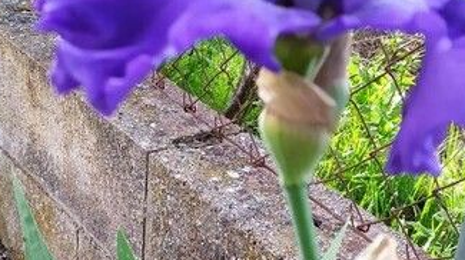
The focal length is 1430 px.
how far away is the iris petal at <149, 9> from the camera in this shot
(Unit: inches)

Approx. 14.8 inches.

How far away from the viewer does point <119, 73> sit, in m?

Approx. 0.378 meters.

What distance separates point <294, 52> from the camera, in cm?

Approx. 39.3 centimeters.

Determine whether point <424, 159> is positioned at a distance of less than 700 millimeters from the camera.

Yes.

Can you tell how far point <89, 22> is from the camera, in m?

Approx. 0.376 meters.

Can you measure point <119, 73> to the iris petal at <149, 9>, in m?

Approx. 0.019 meters.

